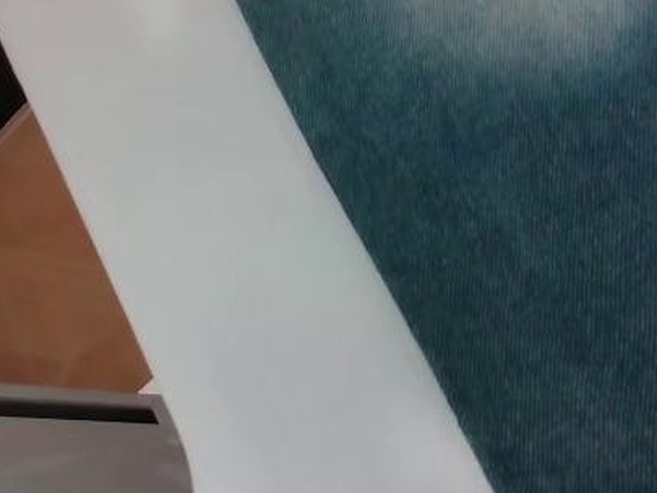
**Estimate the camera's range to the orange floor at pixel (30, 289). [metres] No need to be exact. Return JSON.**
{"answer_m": 1.41}

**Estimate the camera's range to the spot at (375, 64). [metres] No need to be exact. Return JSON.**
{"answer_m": 0.25}

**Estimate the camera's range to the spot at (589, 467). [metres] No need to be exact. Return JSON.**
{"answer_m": 0.21}

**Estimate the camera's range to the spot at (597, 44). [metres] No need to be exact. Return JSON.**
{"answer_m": 0.23}

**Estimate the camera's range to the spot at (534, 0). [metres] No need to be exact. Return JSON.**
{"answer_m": 0.24}

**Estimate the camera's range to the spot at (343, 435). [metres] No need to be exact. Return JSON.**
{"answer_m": 0.24}

